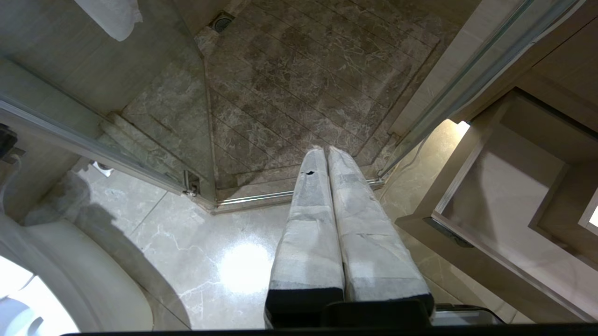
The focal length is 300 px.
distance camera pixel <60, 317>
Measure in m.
0.63
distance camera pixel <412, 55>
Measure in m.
1.19
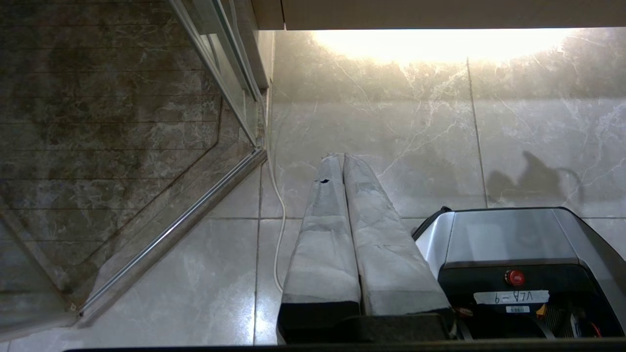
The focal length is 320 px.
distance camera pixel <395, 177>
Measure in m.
0.84
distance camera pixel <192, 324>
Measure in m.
0.75
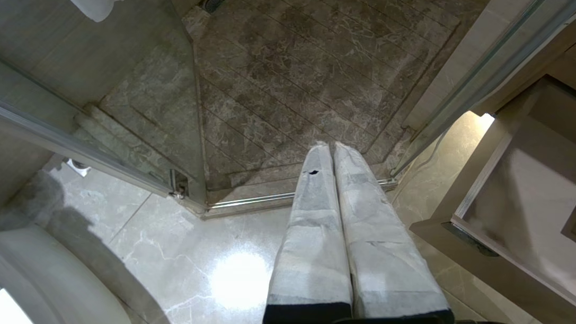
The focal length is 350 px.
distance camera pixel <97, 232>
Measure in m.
1.08
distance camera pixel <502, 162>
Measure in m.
0.81
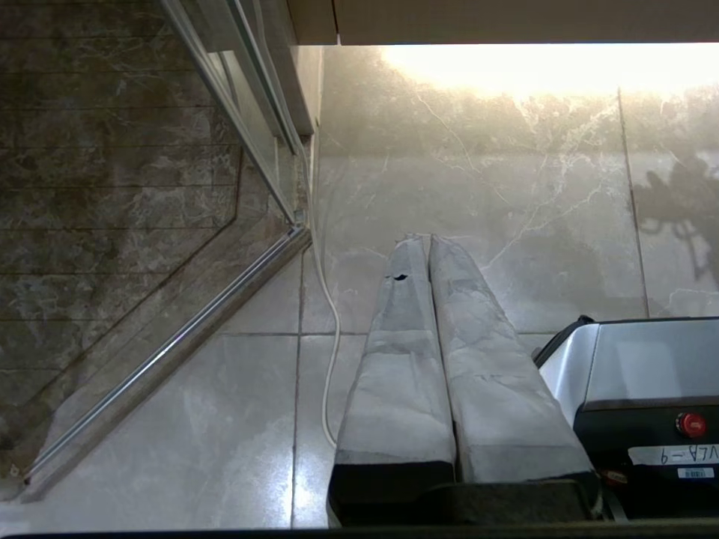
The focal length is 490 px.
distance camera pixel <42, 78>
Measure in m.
0.95
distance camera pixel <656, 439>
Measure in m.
0.52
